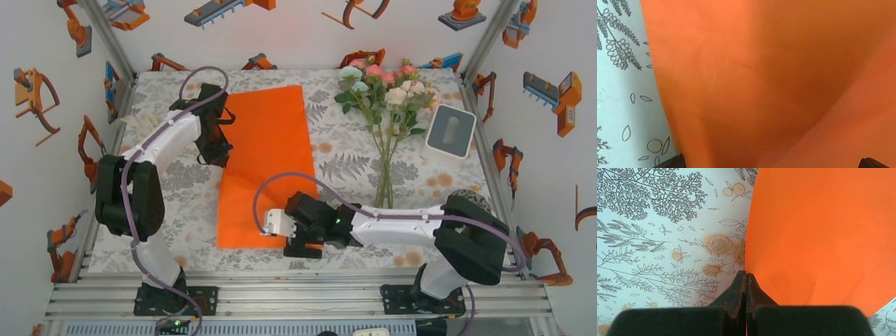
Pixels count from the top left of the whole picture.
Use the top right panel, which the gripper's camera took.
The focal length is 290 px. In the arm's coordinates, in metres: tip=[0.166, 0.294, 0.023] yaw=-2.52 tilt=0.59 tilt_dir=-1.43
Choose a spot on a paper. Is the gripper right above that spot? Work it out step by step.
Paper: at (795, 59)
Going straight down, the gripper lands at: (765, 152)
Offset right in the image ≈ 0.017 m
Offset up in the image ≈ 0.049 m
Image right, in the arm's axes = (cos(yaw), sin(yaw)) = (cos(-2.52), sin(-2.52)) = (-0.813, -0.582)
Image up, in the arm's axes = (-sin(yaw), cos(yaw)) = (0.582, -0.813)
Move = offset right × image right + offset up × image up = 0.017 × (-0.813, -0.582) + 0.049 × (0.582, -0.813) = (0.015, -0.050) m
New position = tip + move = (0.166, 0.294) + (0.015, -0.050) = (0.181, 0.244) m
Length of the move = √(0.015² + (-0.050)²) = 0.052 m
Lined up (within 0.02 m)? 0.052 ≥ 0.02, so no
